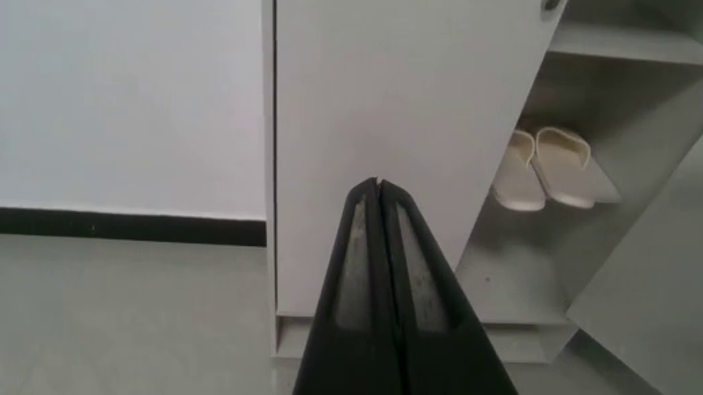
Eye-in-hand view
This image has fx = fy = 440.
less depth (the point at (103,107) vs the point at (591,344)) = point at (103,107)
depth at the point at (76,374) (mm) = 673
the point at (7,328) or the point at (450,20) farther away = point at (7,328)
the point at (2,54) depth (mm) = 629
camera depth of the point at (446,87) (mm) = 399
